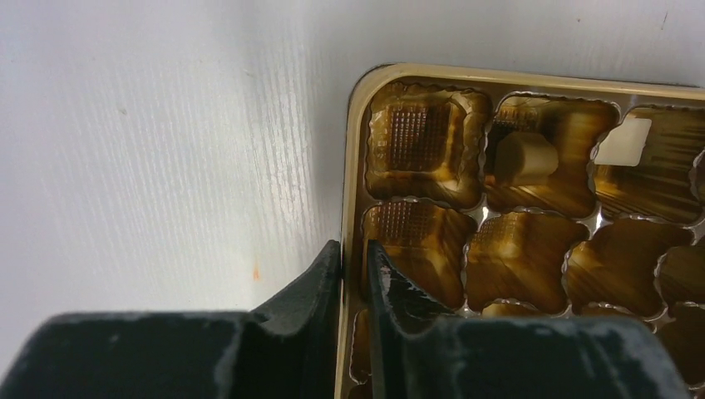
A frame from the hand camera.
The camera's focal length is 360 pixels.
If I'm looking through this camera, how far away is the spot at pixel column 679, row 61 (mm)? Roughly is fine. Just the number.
162
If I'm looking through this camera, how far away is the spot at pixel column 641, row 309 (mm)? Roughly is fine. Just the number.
157
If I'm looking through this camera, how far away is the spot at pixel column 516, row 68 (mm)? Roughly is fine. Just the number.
161
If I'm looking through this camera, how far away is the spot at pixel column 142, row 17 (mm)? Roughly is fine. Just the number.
148
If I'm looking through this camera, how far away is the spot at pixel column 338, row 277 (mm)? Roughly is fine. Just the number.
123
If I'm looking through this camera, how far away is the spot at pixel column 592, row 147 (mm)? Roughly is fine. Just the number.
138
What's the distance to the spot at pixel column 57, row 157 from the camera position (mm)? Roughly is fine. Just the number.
168
